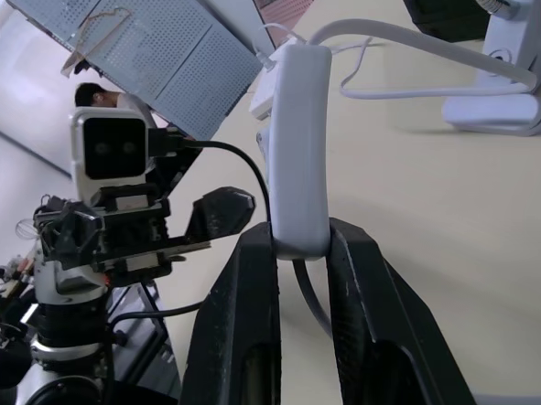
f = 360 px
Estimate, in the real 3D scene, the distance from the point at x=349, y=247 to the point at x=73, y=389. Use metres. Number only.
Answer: 0.335
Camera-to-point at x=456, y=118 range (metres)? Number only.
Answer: 0.281
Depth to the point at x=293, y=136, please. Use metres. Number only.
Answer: 0.090
